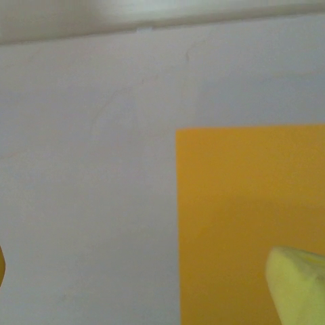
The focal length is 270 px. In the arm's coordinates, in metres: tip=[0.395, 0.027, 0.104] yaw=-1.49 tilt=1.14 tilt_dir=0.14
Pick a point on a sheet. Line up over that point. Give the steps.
Sheet: pixel (261, 216)
Where the gripper would land: (154, 307)
Error right in the picture ≈ 0.080 m
Error up in the picture ≈ 0.056 m
Picture right, in the arm's axes = (cos(yaw), sin(yaw)) = (cos(-1.49), sin(-1.49)) = (0.081, -0.997)
Picture up, in the arm's axes = (-sin(yaw), cos(yaw)) = (0.997, 0.081)
Move = error right * picture right + error up * picture up = 0.080 * (0.081, -0.997) + 0.056 * (0.997, 0.081) = (0.062, -0.075) m
New position = tip + move = (0.395, 0.027) + (0.062, -0.075) = (0.457, -0.048) m
Length of the move = sqrt(0.062^2 + (-0.075)^2) = 0.097 m
Lined up already (within 0.02 m)? 0.097 >= 0.02, so no
